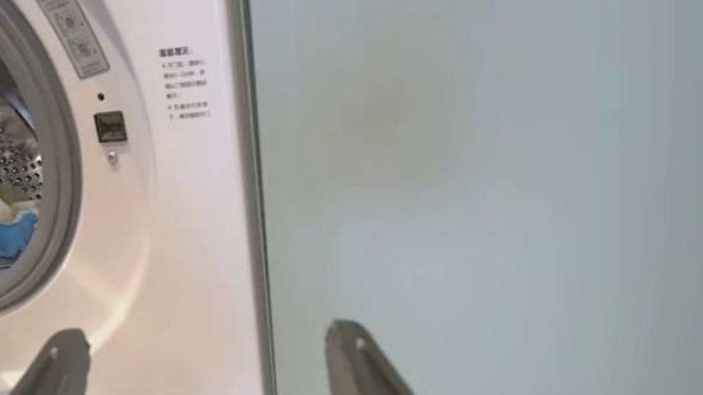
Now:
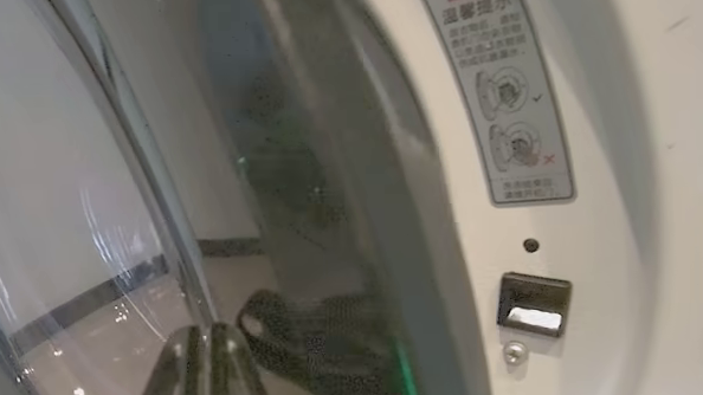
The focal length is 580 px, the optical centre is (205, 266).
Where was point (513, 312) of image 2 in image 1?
[105, 136]
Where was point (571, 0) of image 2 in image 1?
out of view
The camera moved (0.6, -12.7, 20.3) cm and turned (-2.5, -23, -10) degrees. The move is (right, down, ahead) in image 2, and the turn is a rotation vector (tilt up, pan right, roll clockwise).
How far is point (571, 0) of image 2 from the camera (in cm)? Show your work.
In image 1: out of view, so can't triangulate
Estimated depth ≈ 14.5 cm
